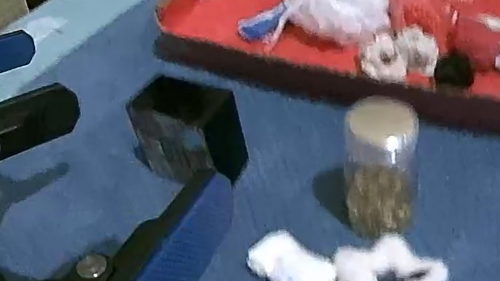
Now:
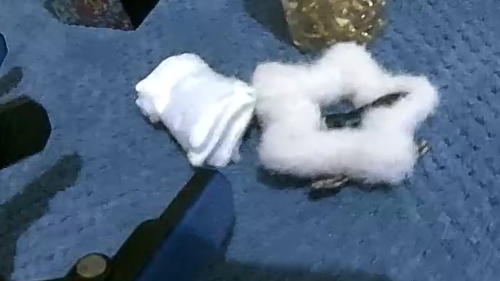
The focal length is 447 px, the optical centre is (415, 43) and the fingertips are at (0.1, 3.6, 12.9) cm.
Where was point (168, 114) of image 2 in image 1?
[274, 276]
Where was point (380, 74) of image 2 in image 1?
[413, 257]
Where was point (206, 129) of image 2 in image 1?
out of view
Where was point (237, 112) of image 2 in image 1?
[326, 280]
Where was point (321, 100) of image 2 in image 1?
[377, 273]
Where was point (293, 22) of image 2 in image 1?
[354, 217]
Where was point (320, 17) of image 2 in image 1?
[373, 216]
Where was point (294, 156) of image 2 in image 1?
out of view
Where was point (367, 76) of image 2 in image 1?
[405, 258]
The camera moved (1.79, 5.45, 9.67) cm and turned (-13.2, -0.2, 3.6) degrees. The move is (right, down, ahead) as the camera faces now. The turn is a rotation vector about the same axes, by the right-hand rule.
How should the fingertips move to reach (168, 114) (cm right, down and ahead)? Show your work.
In image 1: (274, 276)
Lens distortion: noticeable, but triangulation still works here
With the camera's turn undone = (274, 276) rotated by (13.2, 0.2, -3.6) degrees = (298, 164)
Shift in x = 298 - 168 = 130 px
Pixels from centre = 298 - 415 = -117 px
Depth = (focal length · move right - pixels from centre · move ahead) / shift = (447 · 1.79 - (-117) · 9.67) / 130 = (800.13 - (-1131.39)) / 130 = 1931.52 / 130 = 14.9 cm
Right of the camera ≈ -9.4 cm
Down from the camera ≈ 2.7 cm
From the fingertips = (right, down, depth) - fingertips = (-9.4, 2.7, 14.9) - (0.1, 3.6, 12.9) = (-9.5, -0.9, 2.0) cm
Would closing now pinch that exact spot? no
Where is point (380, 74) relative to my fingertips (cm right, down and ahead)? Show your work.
In image 1: (413, 257)
Lens distortion: too large to triangulate
Estimated depth ≈ 15.8 cm
Right of the camera = (x - centre x) · depth / focal length = (380 - 415) · 15.8 / 447 = -1.2 cm
Down from the camera = (y - centre y) · depth / focal length = (74 - 43) · 15.8 / 447 = 1.1 cm
From the fingertips = (right, down, depth) - fingertips = (-1.2, 1.1, 15.8) - (0.1, 3.6, 12.9) = (-1.3, -2.5, 2.9) cm
Would closing now pinch that exact spot? no
